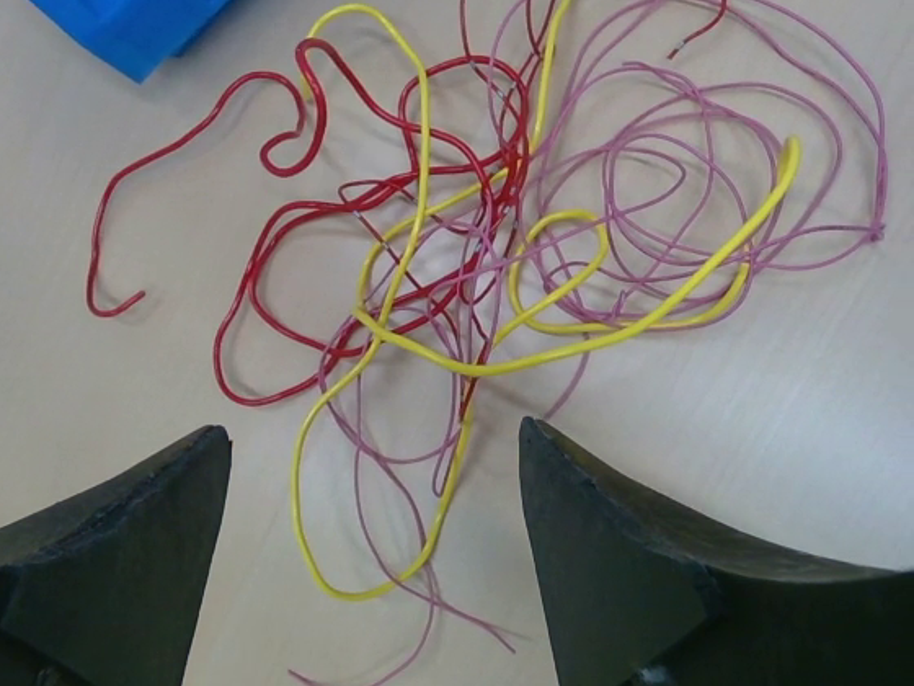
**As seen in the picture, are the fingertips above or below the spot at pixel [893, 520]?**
Above.

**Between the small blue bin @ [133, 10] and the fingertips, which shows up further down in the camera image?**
The fingertips.

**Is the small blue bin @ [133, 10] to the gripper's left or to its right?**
Left.

